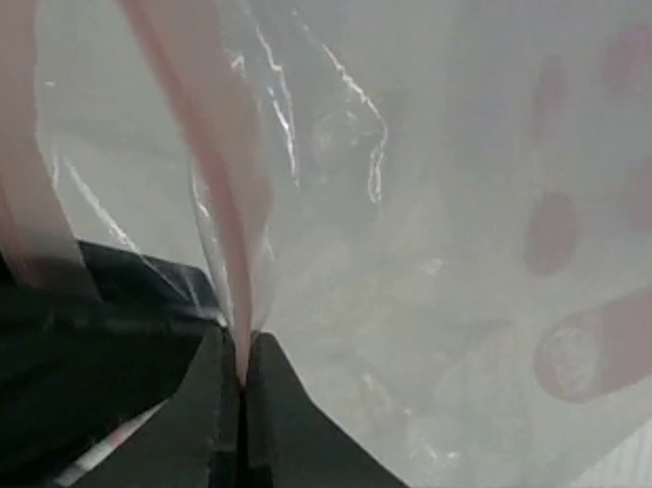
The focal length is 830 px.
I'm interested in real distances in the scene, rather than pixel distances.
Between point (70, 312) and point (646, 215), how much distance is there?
23.5 centimetres

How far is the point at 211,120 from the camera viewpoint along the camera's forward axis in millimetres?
375

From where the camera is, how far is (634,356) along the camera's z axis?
1.083ft

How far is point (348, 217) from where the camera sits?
36.5 cm

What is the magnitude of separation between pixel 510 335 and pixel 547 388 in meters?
0.026

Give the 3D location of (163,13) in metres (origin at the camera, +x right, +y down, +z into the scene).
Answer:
(-0.074, -0.104, 0.369)

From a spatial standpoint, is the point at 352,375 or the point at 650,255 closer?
the point at 650,255

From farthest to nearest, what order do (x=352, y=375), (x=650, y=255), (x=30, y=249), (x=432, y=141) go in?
(x=352, y=375) → (x=432, y=141) → (x=650, y=255) → (x=30, y=249)

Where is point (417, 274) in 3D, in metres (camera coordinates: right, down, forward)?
(0.039, 0.013, 0.360)

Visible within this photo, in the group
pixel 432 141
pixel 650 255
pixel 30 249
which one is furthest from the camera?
pixel 432 141

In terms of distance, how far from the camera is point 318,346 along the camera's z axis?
377 millimetres

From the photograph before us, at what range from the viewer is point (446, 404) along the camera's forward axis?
14.35 inches

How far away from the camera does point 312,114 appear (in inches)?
14.32

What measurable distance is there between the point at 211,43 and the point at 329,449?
0.308m

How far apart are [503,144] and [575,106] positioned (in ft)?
0.099

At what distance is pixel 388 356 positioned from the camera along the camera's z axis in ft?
1.213

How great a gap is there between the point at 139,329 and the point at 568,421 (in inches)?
9.28

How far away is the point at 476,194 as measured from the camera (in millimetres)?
343

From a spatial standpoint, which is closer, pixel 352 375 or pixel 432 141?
pixel 432 141

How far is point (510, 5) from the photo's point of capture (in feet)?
1.056

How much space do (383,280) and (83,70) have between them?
6.86 inches

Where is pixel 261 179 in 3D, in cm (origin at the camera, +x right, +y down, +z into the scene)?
(-3.0, -2.9, 37.4)
